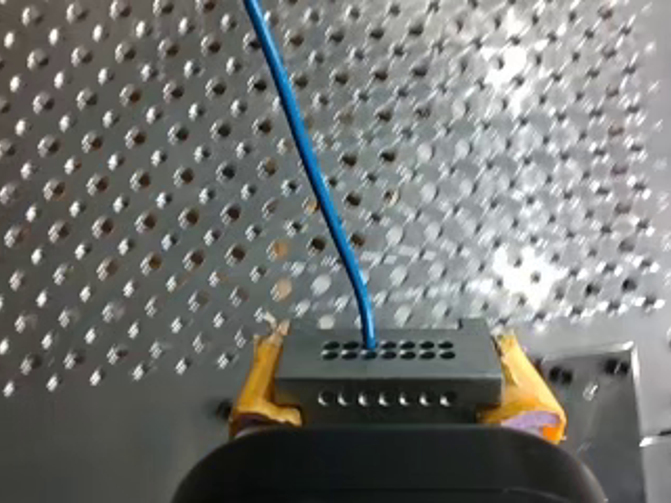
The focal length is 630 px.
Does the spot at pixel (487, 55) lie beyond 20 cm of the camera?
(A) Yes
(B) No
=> A
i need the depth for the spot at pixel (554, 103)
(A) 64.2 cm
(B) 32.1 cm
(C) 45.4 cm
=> B
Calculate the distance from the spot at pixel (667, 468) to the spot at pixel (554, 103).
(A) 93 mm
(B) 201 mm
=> B
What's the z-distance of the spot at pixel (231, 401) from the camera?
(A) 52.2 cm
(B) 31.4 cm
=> B
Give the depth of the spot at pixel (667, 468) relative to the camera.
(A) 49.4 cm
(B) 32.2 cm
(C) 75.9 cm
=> B
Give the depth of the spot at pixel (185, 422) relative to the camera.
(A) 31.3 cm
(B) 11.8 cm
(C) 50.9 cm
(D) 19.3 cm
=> A
